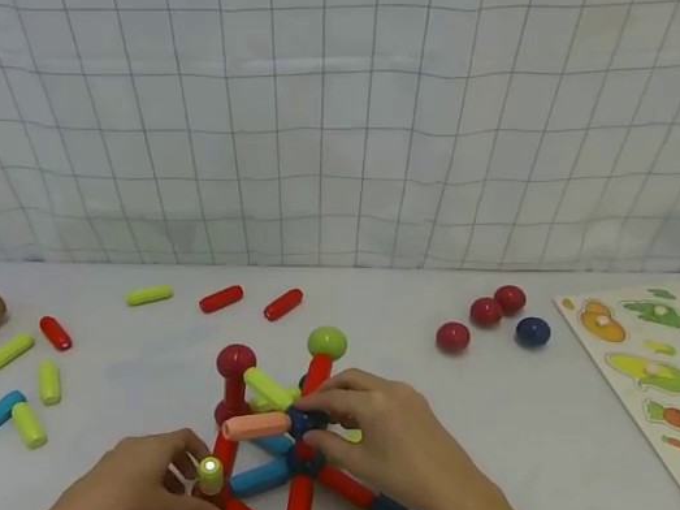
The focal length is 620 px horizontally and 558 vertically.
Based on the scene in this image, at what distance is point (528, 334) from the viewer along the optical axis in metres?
0.675

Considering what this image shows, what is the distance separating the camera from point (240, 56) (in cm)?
55.3

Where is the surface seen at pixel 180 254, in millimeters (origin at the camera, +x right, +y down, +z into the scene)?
(-195, -1, 744)

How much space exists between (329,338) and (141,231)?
0.993ft

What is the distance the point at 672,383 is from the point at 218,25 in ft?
1.892

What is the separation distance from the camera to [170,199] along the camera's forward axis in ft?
2.198

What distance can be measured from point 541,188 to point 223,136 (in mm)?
342

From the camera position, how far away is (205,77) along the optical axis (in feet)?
1.858

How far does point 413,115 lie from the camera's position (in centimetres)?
60.8

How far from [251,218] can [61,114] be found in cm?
23.1

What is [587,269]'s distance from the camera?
0.781 metres

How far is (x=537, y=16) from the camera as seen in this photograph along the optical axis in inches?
21.65

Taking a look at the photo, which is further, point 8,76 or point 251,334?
point 251,334

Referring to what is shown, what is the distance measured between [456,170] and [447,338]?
0.193 m

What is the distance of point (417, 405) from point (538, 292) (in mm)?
374

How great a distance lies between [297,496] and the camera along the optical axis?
1.715 feet

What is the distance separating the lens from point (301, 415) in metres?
0.478

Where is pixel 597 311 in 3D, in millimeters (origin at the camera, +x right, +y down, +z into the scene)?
(287, 70, 721)

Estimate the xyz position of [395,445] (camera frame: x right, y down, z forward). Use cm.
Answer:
(3.5, 13.4, 39.9)
